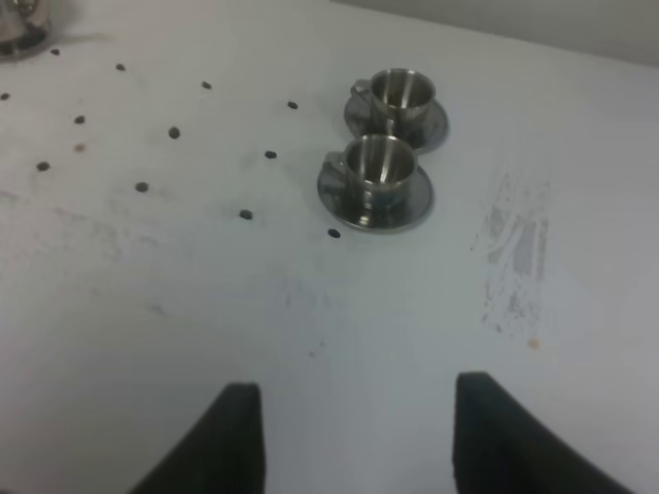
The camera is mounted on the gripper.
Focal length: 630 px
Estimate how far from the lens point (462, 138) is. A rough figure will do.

58 centimetres.

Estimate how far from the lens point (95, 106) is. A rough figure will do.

58 centimetres.

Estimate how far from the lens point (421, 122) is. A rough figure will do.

57 centimetres.

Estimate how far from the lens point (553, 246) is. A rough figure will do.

50 centimetres.

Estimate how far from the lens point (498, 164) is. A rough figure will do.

56 centimetres.

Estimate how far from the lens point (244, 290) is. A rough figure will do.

45 centimetres.

